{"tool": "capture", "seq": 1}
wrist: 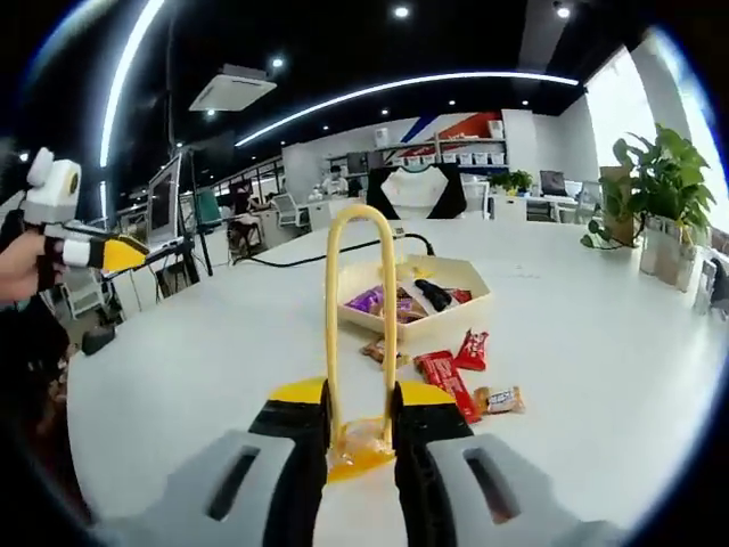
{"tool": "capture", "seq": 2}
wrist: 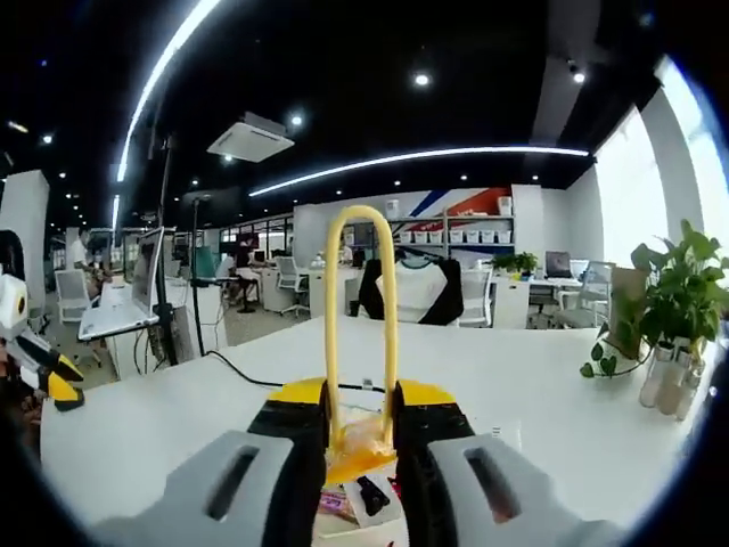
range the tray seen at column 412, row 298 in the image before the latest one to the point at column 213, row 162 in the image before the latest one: 197.9 cm
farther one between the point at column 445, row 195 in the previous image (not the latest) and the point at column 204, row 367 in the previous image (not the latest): The point at column 445, row 195 in the previous image (not the latest)
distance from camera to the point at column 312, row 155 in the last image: 378.0 cm
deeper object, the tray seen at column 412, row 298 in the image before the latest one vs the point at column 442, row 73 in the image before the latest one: The point at column 442, row 73 in the image before the latest one
